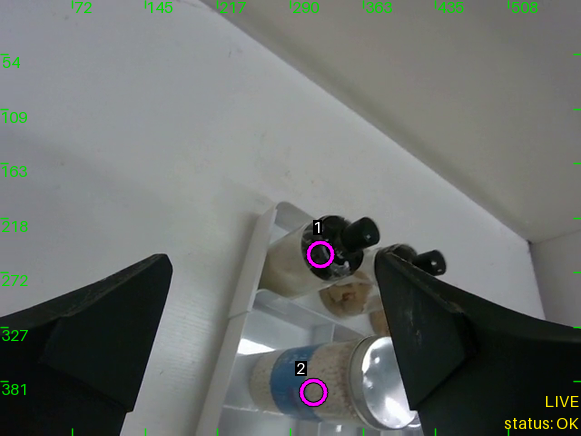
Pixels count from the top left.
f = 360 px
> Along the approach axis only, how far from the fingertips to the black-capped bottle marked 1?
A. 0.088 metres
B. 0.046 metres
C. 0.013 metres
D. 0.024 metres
A
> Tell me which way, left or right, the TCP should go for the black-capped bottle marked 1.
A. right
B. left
A
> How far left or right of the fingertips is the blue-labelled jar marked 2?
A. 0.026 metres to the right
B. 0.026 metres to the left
A
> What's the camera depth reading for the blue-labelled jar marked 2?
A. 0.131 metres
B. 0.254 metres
B
